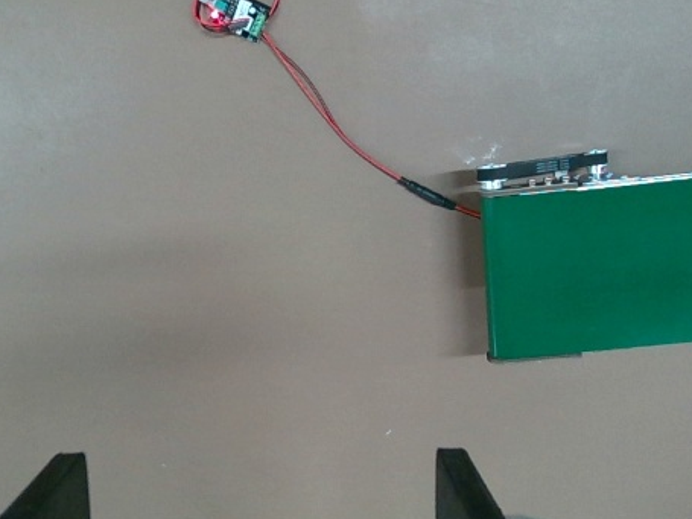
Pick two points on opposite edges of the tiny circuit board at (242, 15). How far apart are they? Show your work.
Physical size ≈ 5.1 cm
Edge pixels: (215, 2), (264, 26)
Apparent size = √((264 − 215)² + (26 − 2)²) = 55 px
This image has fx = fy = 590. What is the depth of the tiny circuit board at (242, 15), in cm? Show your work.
Distance from the camera = focal length × physical size ÷ apparent size = 590 × 5.1 ÷ 55 = 54.7 cm
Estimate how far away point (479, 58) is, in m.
0.549
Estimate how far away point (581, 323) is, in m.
0.518
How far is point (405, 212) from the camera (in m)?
0.580
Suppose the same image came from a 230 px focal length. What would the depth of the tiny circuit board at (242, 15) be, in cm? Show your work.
Distance from the camera = focal length × physical size ÷ apparent size = 230 × 5.1 ÷ 55 = 21.3 cm
